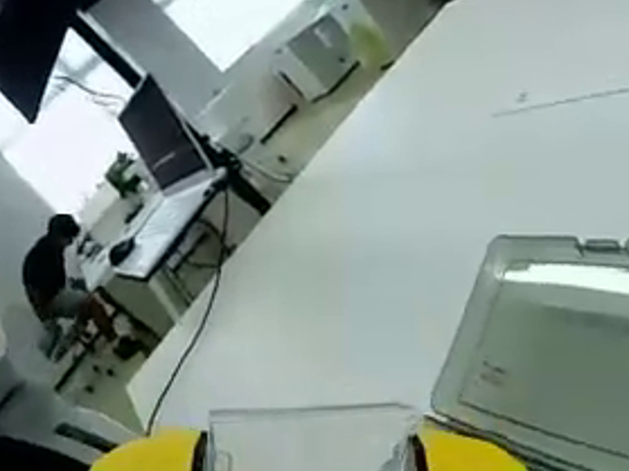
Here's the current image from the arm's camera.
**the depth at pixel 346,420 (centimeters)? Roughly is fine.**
11 centimeters

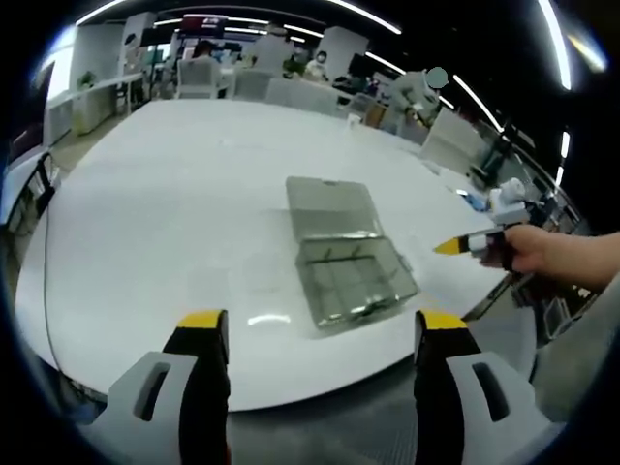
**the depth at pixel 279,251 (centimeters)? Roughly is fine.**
32 centimeters

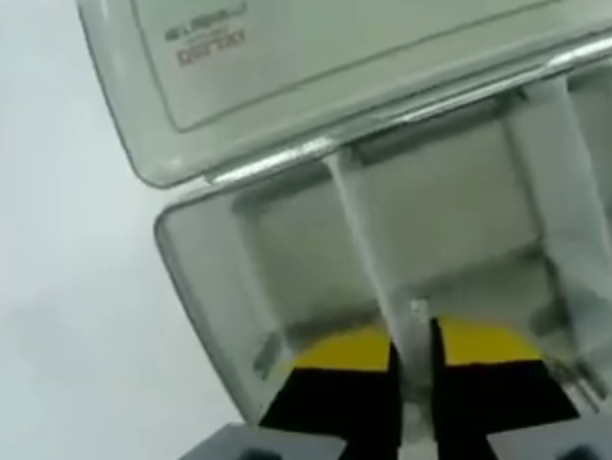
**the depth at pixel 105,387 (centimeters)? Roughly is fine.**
19 centimeters

